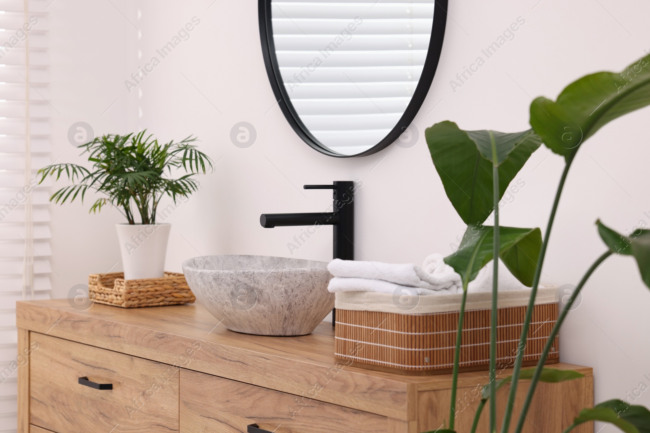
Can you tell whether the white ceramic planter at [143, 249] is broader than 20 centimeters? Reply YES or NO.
NO

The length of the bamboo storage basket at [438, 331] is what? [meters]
My estimate is 0.323 meters.

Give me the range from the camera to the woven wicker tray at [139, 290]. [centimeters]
208.3 centimeters or so.

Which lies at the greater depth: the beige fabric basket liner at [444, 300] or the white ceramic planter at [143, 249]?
The white ceramic planter is further away.

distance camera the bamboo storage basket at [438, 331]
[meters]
Roughly 1.372 meters.

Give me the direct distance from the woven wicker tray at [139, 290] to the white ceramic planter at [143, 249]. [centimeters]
I'd say 9.9 centimeters.

